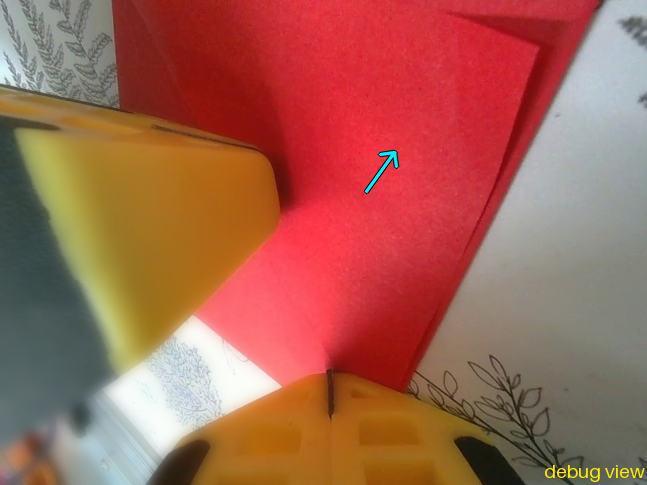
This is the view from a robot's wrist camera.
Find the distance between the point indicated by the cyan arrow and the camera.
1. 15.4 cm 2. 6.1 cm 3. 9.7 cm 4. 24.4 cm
2. 6.1 cm
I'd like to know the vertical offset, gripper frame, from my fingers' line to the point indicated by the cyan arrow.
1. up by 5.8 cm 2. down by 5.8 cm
1. up by 5.8 cm
